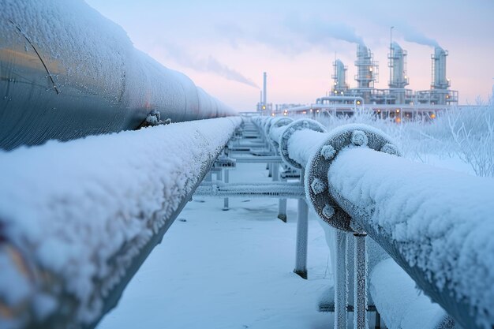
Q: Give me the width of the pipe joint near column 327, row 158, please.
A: Approx. 48.2 cm
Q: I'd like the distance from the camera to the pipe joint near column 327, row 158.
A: Approx. 352.6 cm
